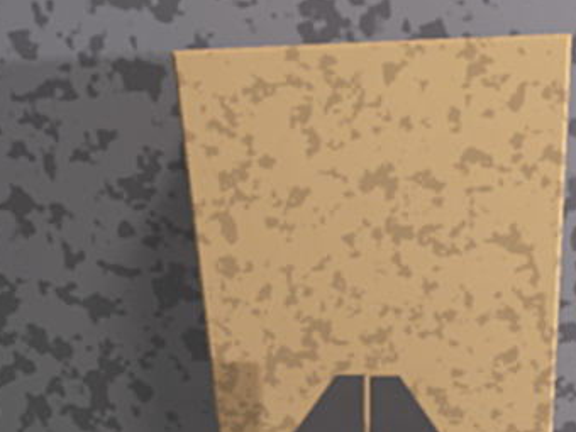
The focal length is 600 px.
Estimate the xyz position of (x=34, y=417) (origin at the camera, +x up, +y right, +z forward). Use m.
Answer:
(-0.056, -0.069, 0.175)

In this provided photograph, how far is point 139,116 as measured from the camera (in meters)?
0.151

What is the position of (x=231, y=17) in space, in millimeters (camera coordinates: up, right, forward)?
(45, -12, 143)

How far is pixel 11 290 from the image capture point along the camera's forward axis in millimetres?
167

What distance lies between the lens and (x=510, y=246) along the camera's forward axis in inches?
4.11

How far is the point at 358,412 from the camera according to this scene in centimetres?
8.7

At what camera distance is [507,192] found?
0.102 m

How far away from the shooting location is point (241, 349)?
11.6cm

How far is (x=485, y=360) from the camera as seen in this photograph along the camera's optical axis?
0.110 m

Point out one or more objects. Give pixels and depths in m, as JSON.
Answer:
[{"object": "box", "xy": [382, 238], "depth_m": 0.107}]

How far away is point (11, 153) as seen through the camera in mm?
158
